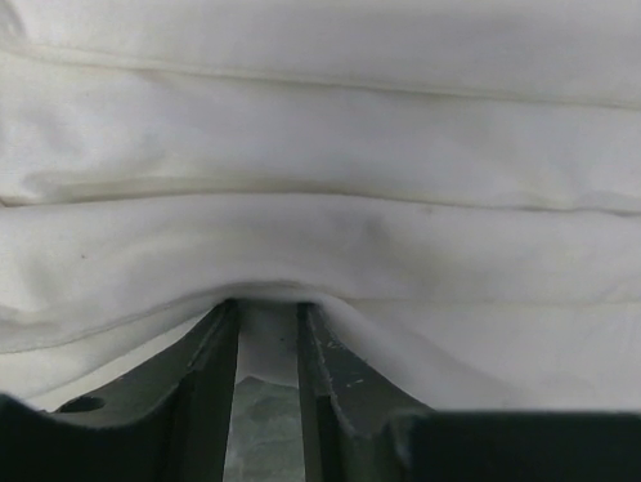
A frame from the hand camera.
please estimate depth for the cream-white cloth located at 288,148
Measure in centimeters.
14.0 cm.
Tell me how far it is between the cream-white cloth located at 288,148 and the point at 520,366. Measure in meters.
0.115 m.
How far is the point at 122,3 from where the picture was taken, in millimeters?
121 mm.
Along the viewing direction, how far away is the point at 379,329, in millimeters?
164 mm.
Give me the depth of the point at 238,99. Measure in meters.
0.137 m.
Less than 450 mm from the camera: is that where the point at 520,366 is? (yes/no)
Yes.
